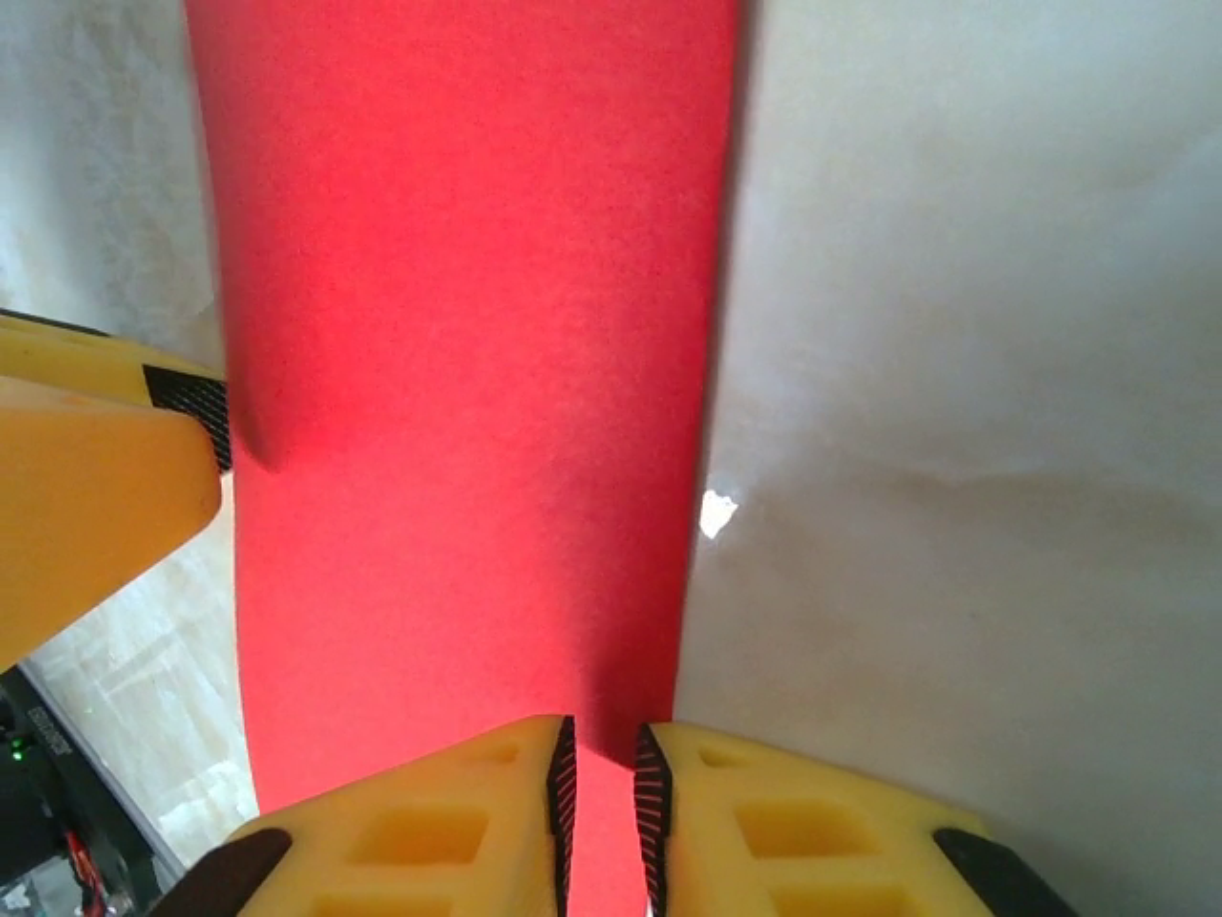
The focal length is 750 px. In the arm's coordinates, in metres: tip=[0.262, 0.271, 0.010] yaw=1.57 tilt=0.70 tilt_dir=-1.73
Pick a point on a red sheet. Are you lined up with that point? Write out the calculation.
Red sheet: pixel (468, 190)
Going straight down, the gripper lands at: (623, 744)
Error right in the picture ≈ -0.021 m
Error up in the picture ≈ 0.066 m
Picture right, in the arm's axes = (cos(yaw), sin(yaw)) = (cos(1.57), sin(1.57)) = (0.001, 1.000)
Picture up, in the arm's axes = (-sin(yaw), cos(yaw)) = (-1.000, 0.001)
Move = error right * picture right + error up * picture up = -0.021 * (0.001, 1.000) + 0.066 * (-1.000, 0.001) = (-0.066, -0.021) m
Target = tip + move = (0.262, 0.271) + (-0.066, -0.021) = (0.196, 0.250) m
Length of the move = sqrt((-0.066)^2 + (-0.021)^2) = 0.069 m
Lined up (within 0.02 m)? 0.069 >= 0.02, so no
